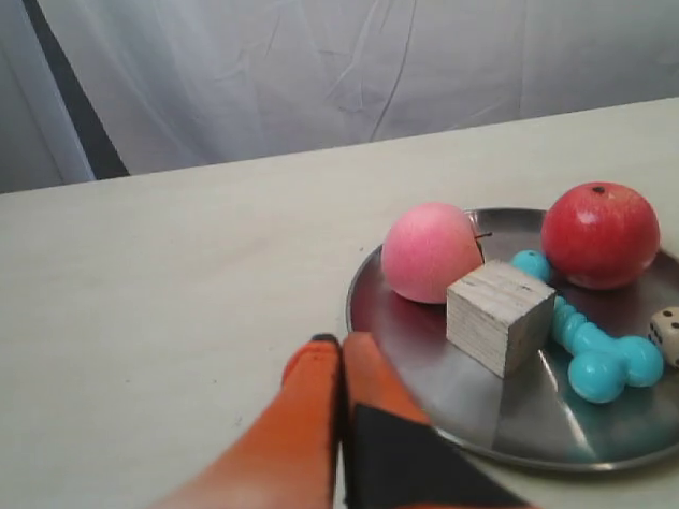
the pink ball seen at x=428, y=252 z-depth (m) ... 0.391
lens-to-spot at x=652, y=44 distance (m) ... 0.823
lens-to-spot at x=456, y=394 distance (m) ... 0.357
